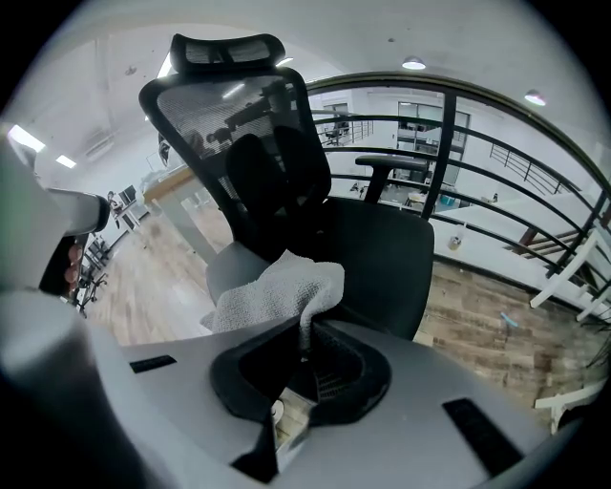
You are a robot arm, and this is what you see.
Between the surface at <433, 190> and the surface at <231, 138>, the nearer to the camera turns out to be the surface at <231, 138>.
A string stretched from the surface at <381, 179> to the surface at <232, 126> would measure 50 cm.
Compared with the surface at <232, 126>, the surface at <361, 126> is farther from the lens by 347 cm.
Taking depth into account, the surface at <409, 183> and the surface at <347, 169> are 262 cm apart.
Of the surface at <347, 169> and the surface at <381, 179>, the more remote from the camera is the surface at <347, 169>.
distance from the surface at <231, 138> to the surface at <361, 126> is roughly 544 cm
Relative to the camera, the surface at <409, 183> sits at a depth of 71 cm.
